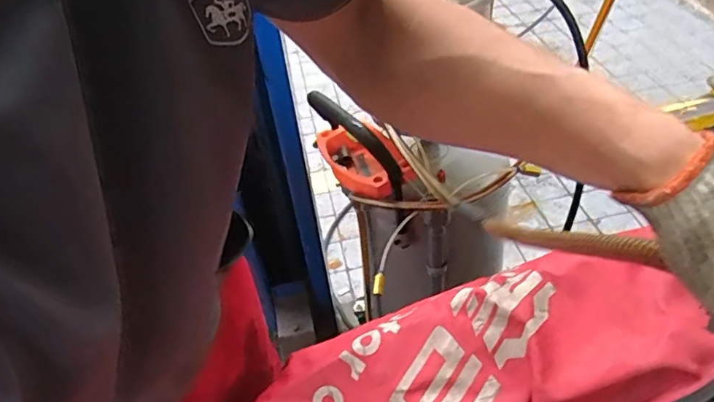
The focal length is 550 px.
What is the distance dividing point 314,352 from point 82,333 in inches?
15.46

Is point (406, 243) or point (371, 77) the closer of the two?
point (371, 77)

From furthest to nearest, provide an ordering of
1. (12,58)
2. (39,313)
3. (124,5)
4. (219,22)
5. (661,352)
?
(661,352) → (219,22) → (124,5) → (39,313) → (12,58)

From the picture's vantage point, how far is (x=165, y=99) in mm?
303

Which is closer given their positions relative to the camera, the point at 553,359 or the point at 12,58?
the point at 12,58

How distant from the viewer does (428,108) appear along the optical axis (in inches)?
13.58

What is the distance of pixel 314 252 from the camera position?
1.332 meters

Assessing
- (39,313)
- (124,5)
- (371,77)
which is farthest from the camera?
(371,77)

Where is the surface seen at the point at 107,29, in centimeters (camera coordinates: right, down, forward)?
(-12.8, -8.8, 28.1)

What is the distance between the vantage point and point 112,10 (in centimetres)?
27.6

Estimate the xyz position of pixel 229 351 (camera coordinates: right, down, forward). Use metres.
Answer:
(-0.156, 0.184, 0.669)

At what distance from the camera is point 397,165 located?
1045 millimetres

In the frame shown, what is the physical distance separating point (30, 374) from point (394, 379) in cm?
41.4

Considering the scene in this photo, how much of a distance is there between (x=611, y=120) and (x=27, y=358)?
0.982 feet

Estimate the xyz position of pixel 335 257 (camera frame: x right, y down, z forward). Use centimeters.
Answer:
(-7.5, 20.3, 194.6)

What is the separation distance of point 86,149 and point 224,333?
44.4 cm

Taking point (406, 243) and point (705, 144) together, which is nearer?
point (705, 144)

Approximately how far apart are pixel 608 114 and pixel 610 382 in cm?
38.0

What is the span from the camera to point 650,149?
26.2cm

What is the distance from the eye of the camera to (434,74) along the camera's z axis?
0.338 m

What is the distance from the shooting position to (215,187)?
14.81 inches

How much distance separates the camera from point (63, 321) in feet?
0.842

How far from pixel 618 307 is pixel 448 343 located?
0.595ft
